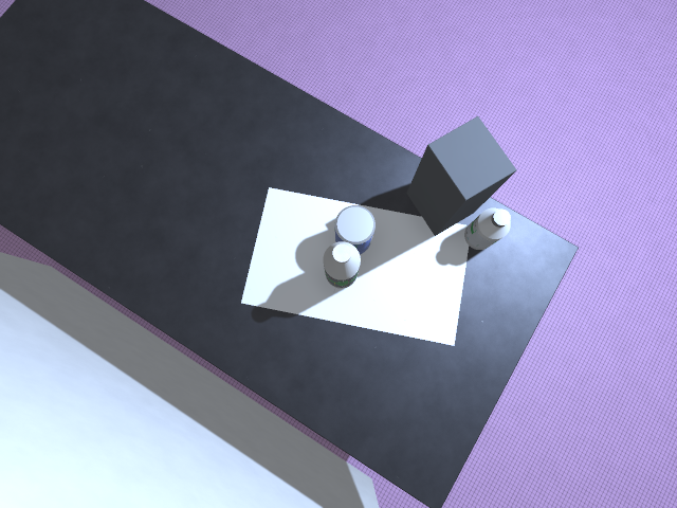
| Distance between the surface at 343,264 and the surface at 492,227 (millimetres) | 286 millimeters |
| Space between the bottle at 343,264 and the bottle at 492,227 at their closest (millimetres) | 230 millimeters |
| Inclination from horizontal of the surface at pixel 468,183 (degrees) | 0 degrees |
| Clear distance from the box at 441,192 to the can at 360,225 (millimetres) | 108 millimeters |
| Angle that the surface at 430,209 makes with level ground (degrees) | 90 degrees |
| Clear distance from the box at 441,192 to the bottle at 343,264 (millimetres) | 171 millimeters |
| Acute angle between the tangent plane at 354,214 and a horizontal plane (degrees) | 0 degrees |
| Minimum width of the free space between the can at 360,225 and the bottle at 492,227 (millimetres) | 191 millimeters |
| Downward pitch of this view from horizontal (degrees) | 78 degrees |
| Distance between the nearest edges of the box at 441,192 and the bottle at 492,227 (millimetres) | 15 millimeters |
